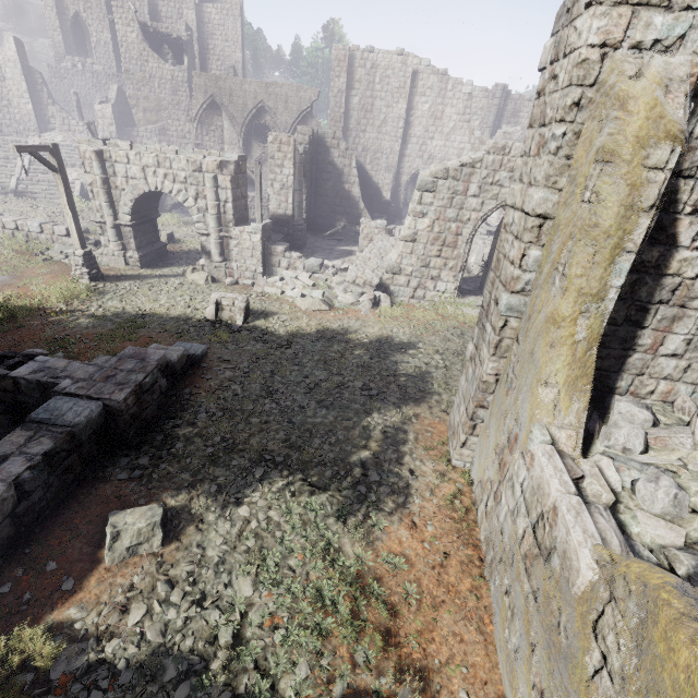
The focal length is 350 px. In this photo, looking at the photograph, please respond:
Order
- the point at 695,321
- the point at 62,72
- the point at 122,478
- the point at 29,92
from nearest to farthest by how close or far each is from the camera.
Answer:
1. the point at 695,321
2. the point at 122,478
3. the point at 29,92
4. the point at 62,72

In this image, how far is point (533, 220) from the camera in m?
4.76

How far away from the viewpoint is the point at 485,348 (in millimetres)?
6008

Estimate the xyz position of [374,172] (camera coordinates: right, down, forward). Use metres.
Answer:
(2.28, -15.65, 31.00)

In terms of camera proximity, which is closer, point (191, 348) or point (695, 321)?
point (695, 321)

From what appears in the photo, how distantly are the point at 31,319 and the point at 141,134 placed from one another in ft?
86.2

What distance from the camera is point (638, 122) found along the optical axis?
137 inches

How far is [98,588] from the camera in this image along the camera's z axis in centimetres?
454

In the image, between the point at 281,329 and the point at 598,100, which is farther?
the point at 281,329

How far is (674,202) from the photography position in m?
4.62

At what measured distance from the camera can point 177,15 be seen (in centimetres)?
4025

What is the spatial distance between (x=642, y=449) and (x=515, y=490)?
5.92ft

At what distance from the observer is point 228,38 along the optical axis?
138 feet

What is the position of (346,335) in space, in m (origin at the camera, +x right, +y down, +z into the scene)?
(-0.09, -0.46, 11.88)

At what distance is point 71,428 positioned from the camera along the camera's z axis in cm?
553

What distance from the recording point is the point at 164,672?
3863 millimetres

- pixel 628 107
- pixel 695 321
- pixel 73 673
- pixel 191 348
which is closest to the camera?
pixel 628 107

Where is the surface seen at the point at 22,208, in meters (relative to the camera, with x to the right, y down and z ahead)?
(-19.51, -8.37, 20.84)

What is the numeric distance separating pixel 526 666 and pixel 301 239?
18.8 metres

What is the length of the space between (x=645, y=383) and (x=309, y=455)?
6012 mm

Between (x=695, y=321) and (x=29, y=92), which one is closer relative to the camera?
(x=695, y=321)

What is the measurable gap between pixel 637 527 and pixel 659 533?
0.19 metres

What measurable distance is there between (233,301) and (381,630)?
10.2m
